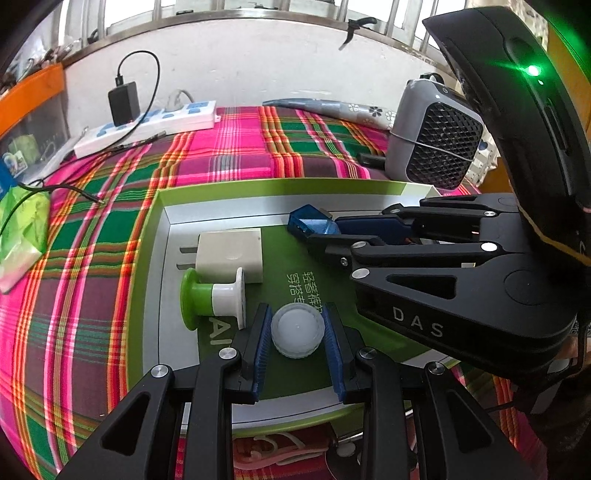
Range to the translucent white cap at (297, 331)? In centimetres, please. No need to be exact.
11 centimetres.
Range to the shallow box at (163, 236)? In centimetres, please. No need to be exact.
14 centimetres.
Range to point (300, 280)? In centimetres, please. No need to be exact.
15 centimetres.
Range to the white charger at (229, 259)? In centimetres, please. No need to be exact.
12 centimetres.
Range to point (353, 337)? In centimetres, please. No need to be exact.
9 centimetres.
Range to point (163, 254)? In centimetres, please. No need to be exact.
14 centimetres.
